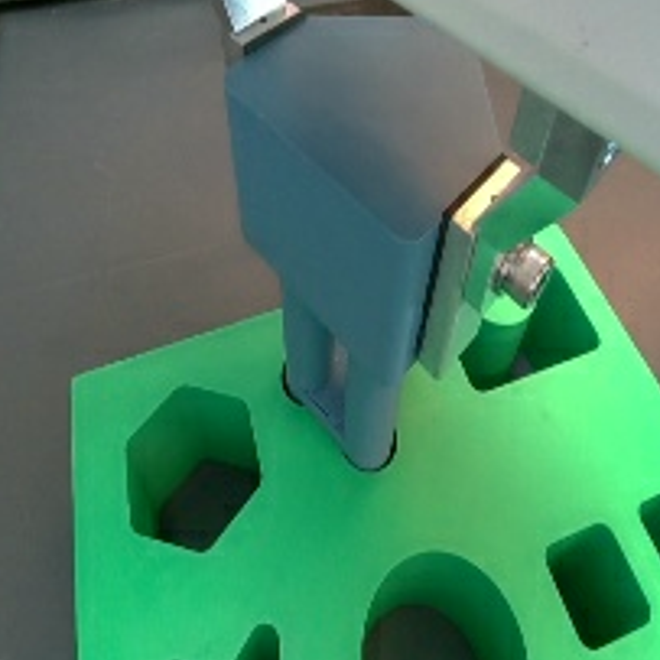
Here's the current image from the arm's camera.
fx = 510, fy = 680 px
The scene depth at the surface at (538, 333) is 26 centimetres.
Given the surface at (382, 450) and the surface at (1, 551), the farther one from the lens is the surface at (1, 551).
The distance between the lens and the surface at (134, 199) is 33 centimetres.
